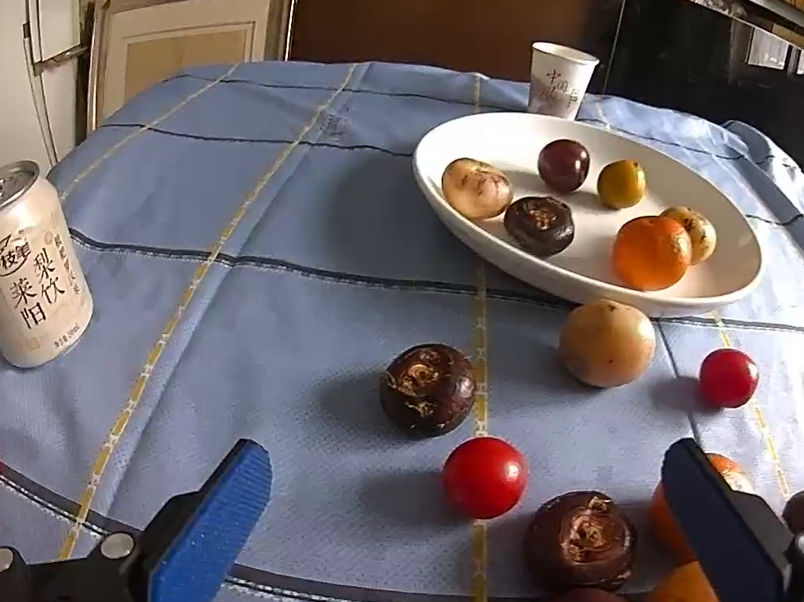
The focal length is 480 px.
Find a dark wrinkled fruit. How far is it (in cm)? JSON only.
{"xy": [426, 383], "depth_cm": 19.0}
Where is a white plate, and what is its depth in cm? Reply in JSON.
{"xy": [509, 143], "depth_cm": 38.9}
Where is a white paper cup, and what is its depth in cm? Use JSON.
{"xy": [561, 72], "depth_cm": 44.8}
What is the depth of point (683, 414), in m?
0.223
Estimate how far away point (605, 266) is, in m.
0.293
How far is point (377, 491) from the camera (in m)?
0.174
